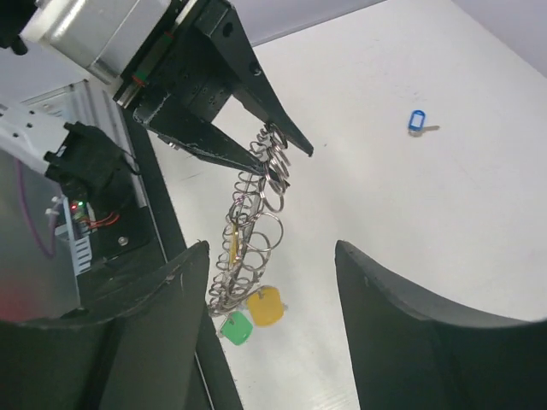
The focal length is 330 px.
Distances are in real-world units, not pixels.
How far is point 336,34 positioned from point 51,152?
1.880ft

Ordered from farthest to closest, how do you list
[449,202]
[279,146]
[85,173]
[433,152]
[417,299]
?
[433,152]
[449,202]
[85,173]
[279,146]
[417,299]

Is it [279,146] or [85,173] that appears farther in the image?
[85,173]

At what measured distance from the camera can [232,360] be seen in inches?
16.72

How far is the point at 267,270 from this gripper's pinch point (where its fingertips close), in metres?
0.332

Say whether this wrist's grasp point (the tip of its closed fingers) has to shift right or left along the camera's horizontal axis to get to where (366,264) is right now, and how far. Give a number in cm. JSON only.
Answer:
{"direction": "right", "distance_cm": 3.2}

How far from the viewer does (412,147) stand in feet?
1.810

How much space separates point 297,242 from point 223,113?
0.283 metres

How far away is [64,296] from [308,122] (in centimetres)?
47.0

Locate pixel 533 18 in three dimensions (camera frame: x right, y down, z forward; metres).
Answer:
(0.458, -0.338, 0.586)

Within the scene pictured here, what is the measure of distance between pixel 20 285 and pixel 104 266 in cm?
12.9

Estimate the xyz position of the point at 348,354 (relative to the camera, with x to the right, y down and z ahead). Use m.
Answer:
(0.093, 0.184, 0.419)

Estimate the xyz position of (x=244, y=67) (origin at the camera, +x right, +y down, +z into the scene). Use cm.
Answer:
(-1.8, -8.4, 19.6)

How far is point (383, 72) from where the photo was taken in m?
0.631

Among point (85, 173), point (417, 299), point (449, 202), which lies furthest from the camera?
point (449, 202)

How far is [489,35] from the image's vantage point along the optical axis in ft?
2.153

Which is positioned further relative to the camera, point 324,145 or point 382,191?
point 324,145

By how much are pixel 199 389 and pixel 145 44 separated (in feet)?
1.288

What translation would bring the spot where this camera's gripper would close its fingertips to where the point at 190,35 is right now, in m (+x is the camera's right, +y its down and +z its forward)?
(-0.043, -0.108, 0.023)

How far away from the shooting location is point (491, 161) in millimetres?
530

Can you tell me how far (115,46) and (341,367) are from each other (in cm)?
41.5

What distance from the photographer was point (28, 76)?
25.07 inches

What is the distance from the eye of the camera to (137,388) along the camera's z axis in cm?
7.3

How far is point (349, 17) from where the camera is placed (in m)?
0.708

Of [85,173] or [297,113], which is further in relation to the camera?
[297,113]

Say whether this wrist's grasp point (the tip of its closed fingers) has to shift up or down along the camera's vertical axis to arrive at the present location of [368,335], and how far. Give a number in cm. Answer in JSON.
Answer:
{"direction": "down", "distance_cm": 2.0}

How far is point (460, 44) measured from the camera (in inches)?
25.62
